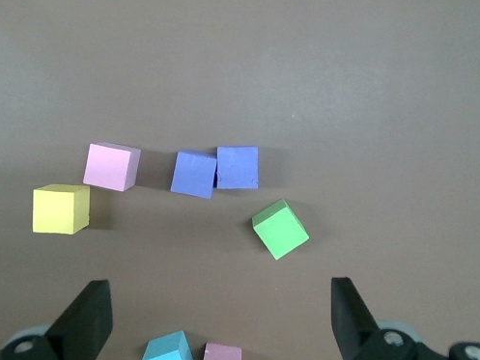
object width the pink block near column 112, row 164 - 7.3 centimetres
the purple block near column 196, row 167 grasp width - 5.5 centimetres
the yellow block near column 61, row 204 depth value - 53.9 centimetres
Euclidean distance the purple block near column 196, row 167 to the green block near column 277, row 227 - 14.6 centimetres
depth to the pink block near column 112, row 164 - 53.3 centimetres
